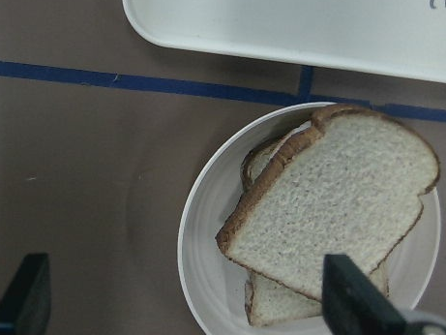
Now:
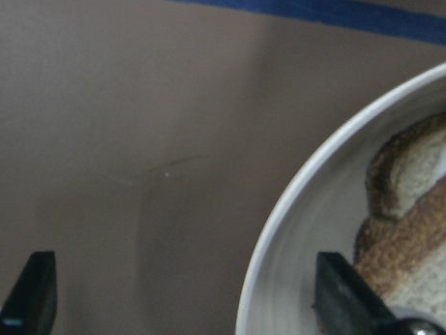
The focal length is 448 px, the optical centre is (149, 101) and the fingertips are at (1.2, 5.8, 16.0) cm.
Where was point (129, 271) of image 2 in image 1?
[122, 231]
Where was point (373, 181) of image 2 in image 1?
[243, 174]
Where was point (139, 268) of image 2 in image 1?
[127, 229]
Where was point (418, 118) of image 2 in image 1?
[260, 140]
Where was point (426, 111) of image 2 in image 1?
[264, 138]
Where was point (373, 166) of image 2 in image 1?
[242, 166]
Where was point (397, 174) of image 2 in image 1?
[249, 169]
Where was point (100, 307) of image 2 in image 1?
[106, 254]
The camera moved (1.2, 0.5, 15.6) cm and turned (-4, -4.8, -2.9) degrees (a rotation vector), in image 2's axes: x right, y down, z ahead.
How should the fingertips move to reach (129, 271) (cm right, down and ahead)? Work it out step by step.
Same point in image 1: (122, 231)
Lens distortion: small
With the camera's turn undone = (122, 231) rotated by (4, 4.8, 2.9) degrees = (154, 197)
Shift in y = 197 - 271 = -74 px
Pixels from centre = 197 - 101 = 96 px
Depth = (focal length * move down - pixels from centre * move ahead) / shift = (448 * 0.5 - 96 * 15.6) / (-74) = (224 - 1497.6) / (-74) = -1273.6 / (-74) = 17.2 cm
Right of the camera = (x - centre x) * depth / focal length = (129 - 149) * 17.2 / 448 = -0.8 cm
Down from the camera = (y - centre y) * depth / focal length = (271 - 101) * 17.2 / 448 = 6.5 cm
From the fingertips = (right, down, depth) - fingertips = (-0.8, 6.5, 17.2) - (1.2, 5.8, 16.0) = (-2.0, 0.7, 1.2) cm
If I closed now, would that point be between the fingertips? maybe
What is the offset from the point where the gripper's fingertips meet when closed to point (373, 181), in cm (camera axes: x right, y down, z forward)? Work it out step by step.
Same point in image 1: (243, 174)
Lens distortion: small
With the camera's turn undone = (243, 174) rotated by (4, 4.8, 2.9) degrees = (279, 149)
Shift in x = 279 - 373 = -94 px
Pixels from centre = 279 - 149 = 130 px
Depth = (focal length * move right - pixels from centre * move ahead) / shift = (448 * 1.2 - 130 * 15.6) / (-94) = (537.6 - 2028) / (-94) = -1490.4 / (-94) = 15.9 cm
Right of the camera = (x - centre x) * depth / focal length = (373 - 149) * 15.9 / 448 = 8.0 cm
Down from the camera = (y - centre y) * depth / focal length = (181 - 101) * 15.9 / 448 = 2.8 cm
From the fingertips = (right, down, depth) - fingertips = (8.0, 2.8, 15.9) - (1.2, 5.8, 16.0) = (6.8, -3.0, -0.1) cm
If I closed now, would that point be between the fingertips? no
